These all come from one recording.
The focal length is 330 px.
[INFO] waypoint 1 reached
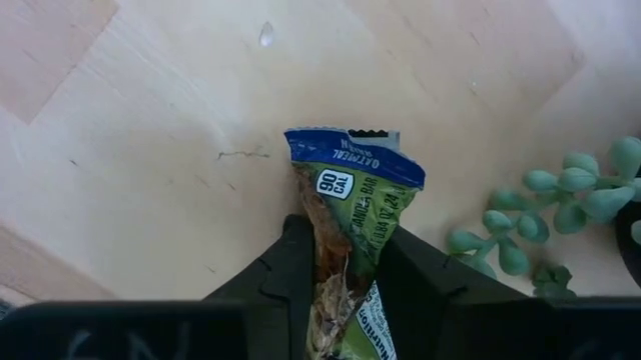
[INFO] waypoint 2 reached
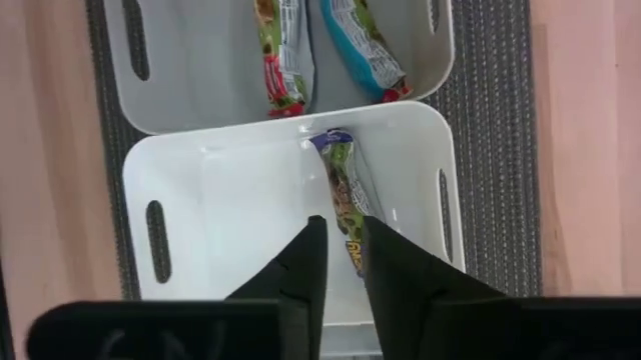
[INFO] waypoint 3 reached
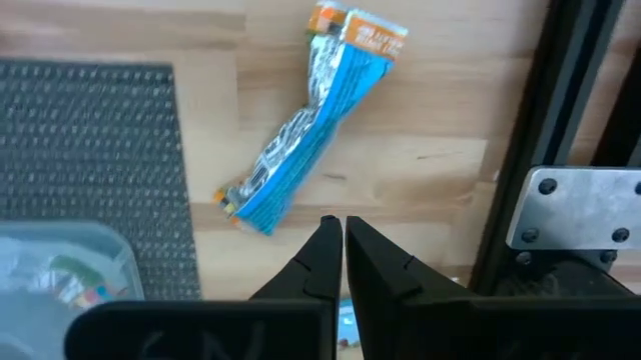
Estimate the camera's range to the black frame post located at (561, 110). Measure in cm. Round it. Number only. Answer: 16
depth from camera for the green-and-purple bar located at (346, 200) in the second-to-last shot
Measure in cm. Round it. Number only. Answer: 24
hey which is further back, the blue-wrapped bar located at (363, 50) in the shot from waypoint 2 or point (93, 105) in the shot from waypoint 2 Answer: point (93, 105) in the shot from waypoint 2
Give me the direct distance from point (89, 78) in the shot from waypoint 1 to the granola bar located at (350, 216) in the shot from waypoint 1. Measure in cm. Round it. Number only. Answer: 8
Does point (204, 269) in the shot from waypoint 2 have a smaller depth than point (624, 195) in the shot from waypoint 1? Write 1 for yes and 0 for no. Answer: 0
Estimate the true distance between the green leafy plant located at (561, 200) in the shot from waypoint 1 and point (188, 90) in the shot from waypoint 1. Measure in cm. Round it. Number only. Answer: 12
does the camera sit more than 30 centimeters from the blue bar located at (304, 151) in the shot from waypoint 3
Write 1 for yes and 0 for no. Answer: 0
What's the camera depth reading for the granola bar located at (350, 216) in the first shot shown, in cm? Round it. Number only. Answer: 8
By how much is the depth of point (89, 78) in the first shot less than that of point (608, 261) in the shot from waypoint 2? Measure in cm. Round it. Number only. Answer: 15
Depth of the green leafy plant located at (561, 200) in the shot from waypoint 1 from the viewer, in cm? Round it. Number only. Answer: 10
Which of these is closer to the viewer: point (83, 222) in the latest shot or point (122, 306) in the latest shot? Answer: point (122, 306) in the latest shot
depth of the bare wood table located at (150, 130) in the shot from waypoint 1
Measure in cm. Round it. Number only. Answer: 10
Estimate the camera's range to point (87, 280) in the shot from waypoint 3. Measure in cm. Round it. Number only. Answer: 17
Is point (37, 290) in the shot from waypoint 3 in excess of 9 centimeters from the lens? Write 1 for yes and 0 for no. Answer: 1
